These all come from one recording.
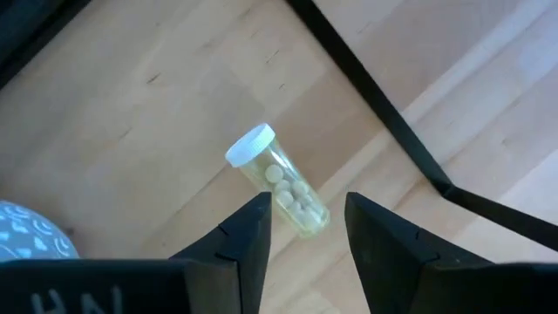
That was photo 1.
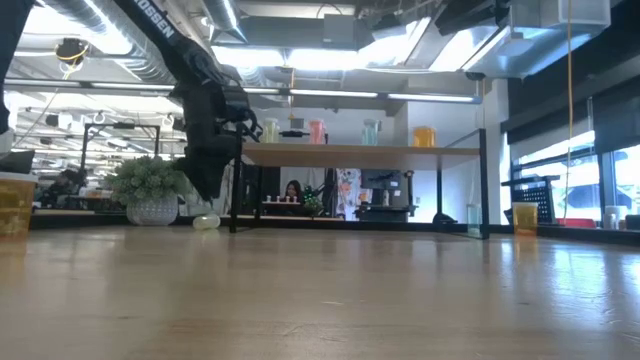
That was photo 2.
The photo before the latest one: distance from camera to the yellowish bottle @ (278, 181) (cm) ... 15
